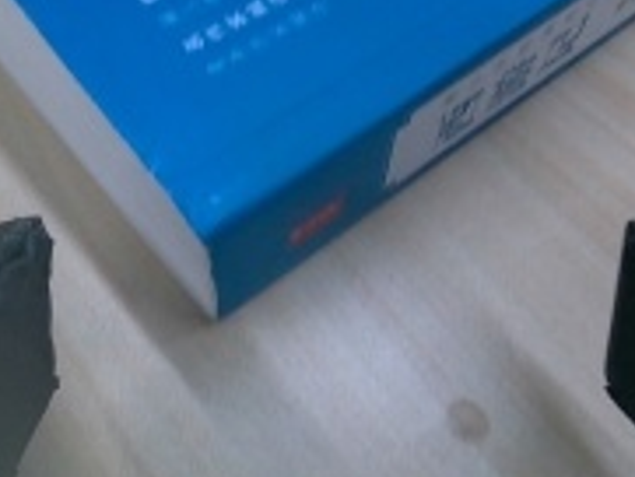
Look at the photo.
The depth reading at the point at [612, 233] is 136 mm.
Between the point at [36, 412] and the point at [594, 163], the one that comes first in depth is the point at [36, 412].
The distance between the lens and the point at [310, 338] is 123 mm.
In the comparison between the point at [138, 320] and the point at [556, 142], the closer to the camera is the point at [138, 320].
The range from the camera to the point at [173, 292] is 127 mm.
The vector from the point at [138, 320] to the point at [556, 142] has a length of 83 mm.
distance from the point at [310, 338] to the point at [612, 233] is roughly 56 mm
